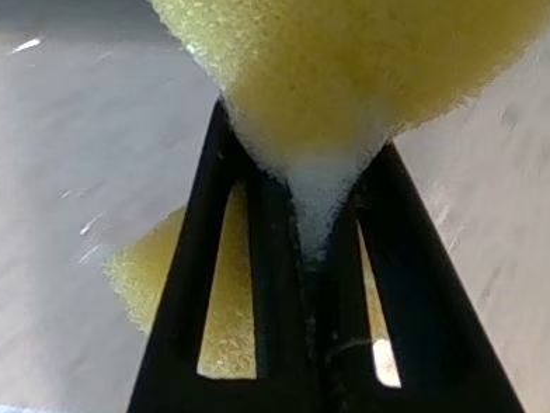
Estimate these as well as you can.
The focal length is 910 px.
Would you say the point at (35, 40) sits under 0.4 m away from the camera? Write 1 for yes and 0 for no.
1
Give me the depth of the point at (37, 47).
17.9 cm.
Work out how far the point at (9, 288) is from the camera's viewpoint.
20.3 cm.
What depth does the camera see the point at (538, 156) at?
17.5 cm.
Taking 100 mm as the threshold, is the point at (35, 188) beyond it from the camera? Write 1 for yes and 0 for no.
1
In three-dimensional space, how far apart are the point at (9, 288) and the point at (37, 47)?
5.8 cm.
